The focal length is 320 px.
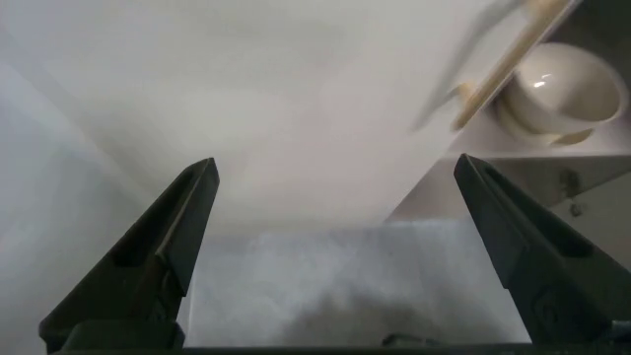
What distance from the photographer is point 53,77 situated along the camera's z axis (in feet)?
0.674

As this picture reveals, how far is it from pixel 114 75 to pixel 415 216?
60.8 centimetres

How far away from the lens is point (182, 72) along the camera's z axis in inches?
8.43

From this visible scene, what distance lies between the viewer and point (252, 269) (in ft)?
2.391

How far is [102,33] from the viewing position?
17.7 centimetres

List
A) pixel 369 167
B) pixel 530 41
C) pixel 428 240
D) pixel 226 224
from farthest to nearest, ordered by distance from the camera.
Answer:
pixel 428 240
pixel 226 224
pixel 369 167
pixel 530 41

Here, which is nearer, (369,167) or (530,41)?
(530,41)

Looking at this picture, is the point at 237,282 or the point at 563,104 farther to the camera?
the point at 237,282

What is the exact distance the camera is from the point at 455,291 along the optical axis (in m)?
0.752

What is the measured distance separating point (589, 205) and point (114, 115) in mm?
760

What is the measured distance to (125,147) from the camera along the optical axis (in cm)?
29.8

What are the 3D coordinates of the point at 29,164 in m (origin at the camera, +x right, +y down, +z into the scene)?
(-0.244, -0.014, 0.271)

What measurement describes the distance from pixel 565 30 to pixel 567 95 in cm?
18.3

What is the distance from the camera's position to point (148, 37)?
0.184 meters

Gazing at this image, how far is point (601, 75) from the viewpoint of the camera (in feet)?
1.462

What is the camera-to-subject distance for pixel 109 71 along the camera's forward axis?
0.673 ft

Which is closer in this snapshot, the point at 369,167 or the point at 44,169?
the point at 44,169

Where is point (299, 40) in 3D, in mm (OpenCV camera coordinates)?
(-10, -86, 199)

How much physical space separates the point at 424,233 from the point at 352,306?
0.255m

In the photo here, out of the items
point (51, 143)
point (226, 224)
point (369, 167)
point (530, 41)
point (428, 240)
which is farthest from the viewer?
point (428, 240)

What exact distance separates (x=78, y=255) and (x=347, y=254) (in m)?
0.547

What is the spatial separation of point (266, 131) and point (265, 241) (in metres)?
0.502

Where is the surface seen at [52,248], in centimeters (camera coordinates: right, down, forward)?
(-24.7, 6.4, 29.9)
